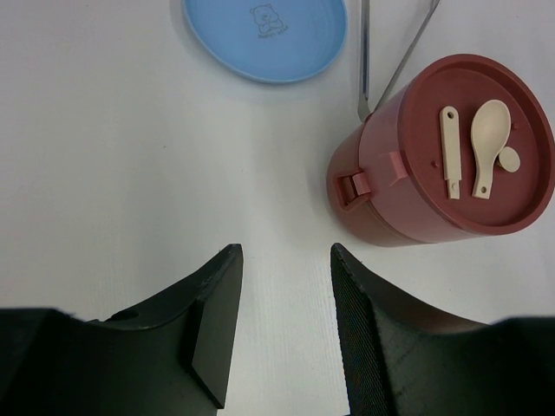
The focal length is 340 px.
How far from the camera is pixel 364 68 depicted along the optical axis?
0.44 meters

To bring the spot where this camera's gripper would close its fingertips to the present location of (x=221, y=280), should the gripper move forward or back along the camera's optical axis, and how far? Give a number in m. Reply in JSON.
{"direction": "back", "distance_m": 0.045}

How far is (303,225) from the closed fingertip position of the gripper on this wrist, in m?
0.24

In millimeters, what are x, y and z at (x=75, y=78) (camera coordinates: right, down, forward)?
(-216, -136, 350)

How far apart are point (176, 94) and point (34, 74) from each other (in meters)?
0.14

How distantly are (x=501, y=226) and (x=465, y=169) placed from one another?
0.05 m

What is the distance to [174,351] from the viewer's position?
0.06 metres

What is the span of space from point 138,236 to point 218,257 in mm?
246

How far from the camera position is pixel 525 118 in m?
0.28

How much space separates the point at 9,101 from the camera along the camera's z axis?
1.082 ft

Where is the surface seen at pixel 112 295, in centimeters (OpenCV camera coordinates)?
(-16.2, 8.3, 32.2)

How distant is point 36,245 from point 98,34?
0.761ft

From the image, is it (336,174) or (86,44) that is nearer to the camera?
(336,174)

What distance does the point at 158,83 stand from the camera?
37.1 cm

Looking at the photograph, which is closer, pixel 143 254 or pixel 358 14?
pixel 143 254

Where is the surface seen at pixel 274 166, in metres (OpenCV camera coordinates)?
(-0.009, -0.048, 0.388)

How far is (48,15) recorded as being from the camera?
0.35 meters

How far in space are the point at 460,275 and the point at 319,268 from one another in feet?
0.62

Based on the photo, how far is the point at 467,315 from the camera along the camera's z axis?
418mm

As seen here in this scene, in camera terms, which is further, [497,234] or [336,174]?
[336,174]

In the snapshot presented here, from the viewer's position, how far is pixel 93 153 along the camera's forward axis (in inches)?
13.41

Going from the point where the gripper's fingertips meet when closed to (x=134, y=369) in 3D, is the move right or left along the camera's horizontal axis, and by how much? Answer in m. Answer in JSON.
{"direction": "left", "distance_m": 0.025}

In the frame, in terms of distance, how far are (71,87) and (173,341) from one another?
0.38m

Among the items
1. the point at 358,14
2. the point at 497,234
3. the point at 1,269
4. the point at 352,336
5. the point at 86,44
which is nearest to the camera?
the point at 352,336

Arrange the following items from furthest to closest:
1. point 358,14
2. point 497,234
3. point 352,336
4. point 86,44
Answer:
point 358,14
point 86,44
point 497,234
point 352,336

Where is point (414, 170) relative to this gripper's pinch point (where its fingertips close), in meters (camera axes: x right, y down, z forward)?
(0.092, -0.046, 0.089)

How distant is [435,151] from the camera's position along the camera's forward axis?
0.834 feet
